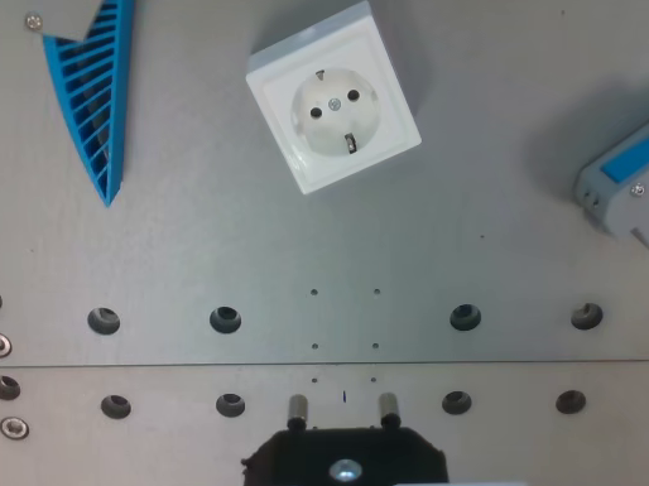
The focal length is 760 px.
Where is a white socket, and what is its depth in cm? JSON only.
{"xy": [323, 85], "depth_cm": 34.4}
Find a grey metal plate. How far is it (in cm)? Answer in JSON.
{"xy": [523, 83], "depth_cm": 38.6}
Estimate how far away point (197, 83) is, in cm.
38.1
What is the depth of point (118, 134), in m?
0.374
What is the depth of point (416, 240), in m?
0.423
